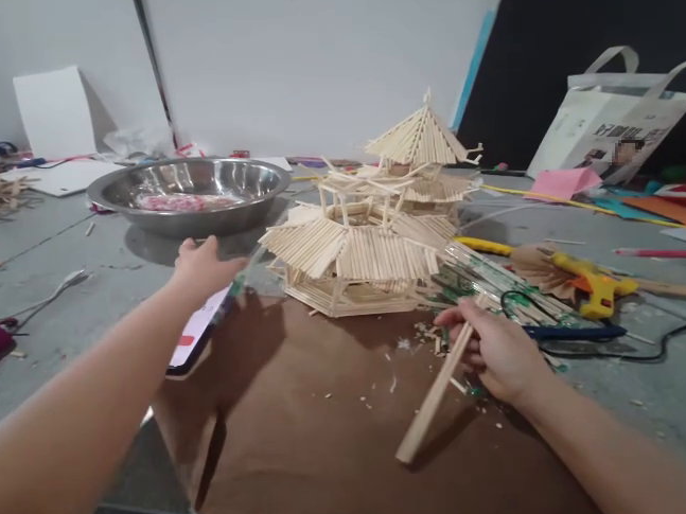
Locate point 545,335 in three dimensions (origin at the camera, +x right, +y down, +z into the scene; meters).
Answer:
(0.217, 0.112, 0.390)

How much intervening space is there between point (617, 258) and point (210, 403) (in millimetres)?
650

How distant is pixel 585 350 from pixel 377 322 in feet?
0.742

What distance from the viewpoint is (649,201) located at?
0.768 meters

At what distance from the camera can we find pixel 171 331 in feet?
0.878

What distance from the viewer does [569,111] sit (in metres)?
0.793

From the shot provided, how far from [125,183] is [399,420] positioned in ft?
1.910

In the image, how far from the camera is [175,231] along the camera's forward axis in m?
0.544

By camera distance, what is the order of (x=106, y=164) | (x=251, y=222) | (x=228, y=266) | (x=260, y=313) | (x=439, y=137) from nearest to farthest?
(x=228, y=266)
(x=260, y=313)
(x=439, y=137)
(x=251, y=222)
(x=106, y=164)

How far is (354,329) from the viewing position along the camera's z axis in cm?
39.8

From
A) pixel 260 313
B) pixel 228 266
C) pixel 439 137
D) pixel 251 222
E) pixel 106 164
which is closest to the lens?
pixel 228 266

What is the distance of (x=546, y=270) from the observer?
0.505 metres

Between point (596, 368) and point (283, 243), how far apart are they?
0.369m

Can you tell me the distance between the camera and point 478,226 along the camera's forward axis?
0.674 m

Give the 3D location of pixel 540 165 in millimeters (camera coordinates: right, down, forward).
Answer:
(498, -314, 879)

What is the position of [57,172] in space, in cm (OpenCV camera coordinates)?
(-71.7, -28.0, 77.5)

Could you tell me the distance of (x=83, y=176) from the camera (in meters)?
0.758

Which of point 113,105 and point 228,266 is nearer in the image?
point 228,266

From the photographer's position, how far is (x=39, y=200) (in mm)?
668

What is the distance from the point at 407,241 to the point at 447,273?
0.535 feet

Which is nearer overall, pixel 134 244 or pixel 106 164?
pixel 134 244

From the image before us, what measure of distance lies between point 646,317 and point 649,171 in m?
0.819

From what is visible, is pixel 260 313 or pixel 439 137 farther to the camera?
pixel 439 137
